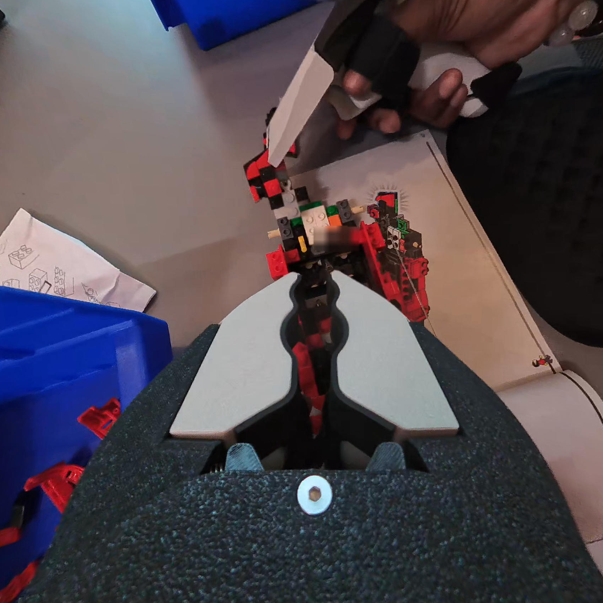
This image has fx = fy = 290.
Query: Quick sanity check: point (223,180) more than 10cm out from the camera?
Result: Yes
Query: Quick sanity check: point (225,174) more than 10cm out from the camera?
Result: Yes
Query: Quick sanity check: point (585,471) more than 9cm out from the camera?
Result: Yes
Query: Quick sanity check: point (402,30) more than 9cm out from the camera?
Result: Yes
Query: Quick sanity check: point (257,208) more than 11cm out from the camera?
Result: Yes
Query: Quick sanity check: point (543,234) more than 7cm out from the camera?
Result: Yes
